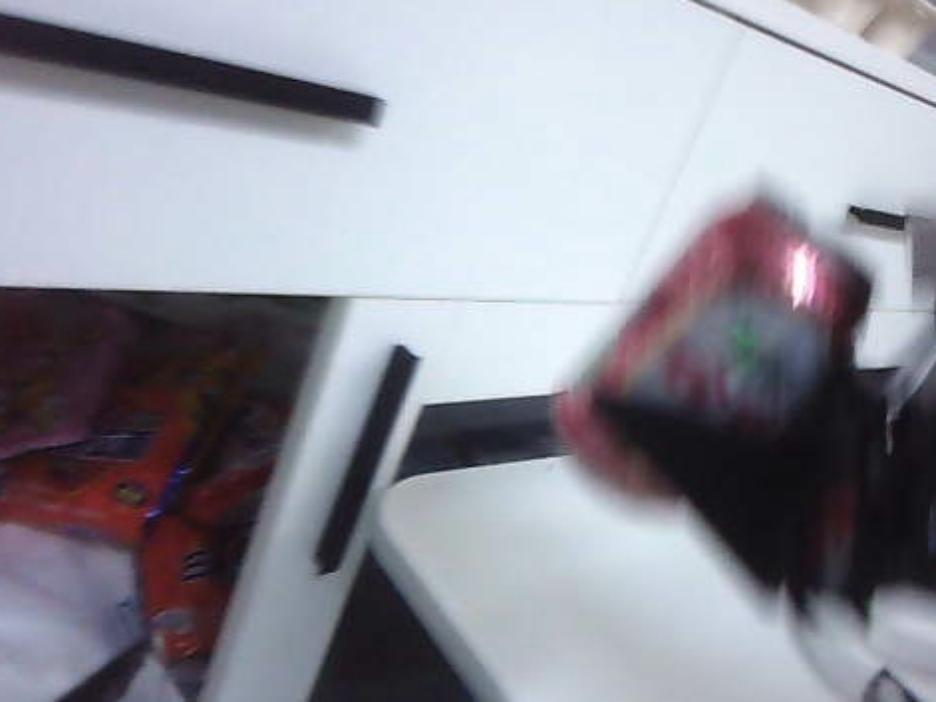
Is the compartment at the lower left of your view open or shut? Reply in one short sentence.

The compartment at the lower left is open.

How far are you from the can at <728, 337>? Measure from the fingertips. Tell me briefly.

The gap is 185 mm.

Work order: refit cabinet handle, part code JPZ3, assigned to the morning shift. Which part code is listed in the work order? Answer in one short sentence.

The part code listed is JPZ3.

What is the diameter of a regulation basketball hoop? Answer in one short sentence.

A regulation basketball hoop is 18 inches (about 46 cm) across on the inside.

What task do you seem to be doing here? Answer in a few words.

Moving a shiny red item.

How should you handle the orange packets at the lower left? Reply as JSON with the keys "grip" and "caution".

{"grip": "gentle pinch near an edge", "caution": "avoid squeezing hard or tearing the wrapping"}

